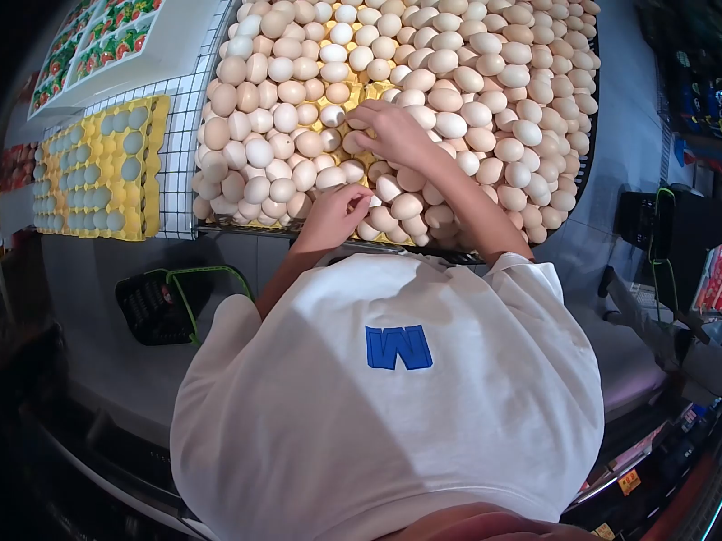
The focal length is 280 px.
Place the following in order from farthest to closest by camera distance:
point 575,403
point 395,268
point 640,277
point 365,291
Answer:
point 640,277, point 395,268, point 365,291, point 575,403

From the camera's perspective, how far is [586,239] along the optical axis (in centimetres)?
146.4

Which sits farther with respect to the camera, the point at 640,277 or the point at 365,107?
the point at 640,277

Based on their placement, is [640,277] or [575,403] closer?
[575,403]

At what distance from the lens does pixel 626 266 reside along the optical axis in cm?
146.0

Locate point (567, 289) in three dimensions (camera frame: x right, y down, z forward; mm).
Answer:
(1565, 137, 1679)

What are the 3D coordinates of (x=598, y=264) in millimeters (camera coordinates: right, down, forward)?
(1780, -56, 1523)

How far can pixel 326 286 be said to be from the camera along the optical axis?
27.2 centimetres

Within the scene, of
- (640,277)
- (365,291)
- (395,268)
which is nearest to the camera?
(365,291)

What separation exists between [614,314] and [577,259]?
748 millimetres

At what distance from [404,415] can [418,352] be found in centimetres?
6.1

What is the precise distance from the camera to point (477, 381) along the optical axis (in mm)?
188

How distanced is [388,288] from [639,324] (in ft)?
7.155

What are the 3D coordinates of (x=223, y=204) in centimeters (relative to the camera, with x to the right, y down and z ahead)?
(-24.4, -11.4, 43.4)

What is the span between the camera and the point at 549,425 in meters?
0.148

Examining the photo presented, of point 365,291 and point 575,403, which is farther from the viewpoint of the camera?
point 365,291

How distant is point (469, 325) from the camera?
238 mm

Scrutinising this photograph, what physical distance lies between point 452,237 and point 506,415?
366 millimetres

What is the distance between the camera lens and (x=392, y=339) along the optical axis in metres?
0.232

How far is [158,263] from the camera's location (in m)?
1.346

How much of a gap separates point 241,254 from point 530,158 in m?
1.403

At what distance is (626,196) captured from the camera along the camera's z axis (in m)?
1.199

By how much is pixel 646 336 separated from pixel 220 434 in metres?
2.458
